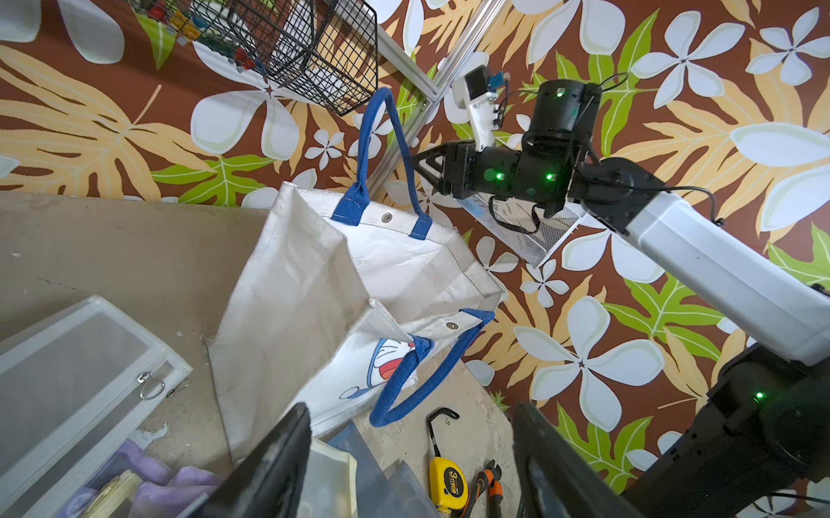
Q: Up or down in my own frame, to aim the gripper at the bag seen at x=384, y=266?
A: Down.
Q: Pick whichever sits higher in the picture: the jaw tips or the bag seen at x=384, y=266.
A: The bag seen at x=384, y=266.
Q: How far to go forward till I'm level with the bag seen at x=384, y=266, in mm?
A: Roughly 327 mm.
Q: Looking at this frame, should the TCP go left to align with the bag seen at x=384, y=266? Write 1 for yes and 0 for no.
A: 1
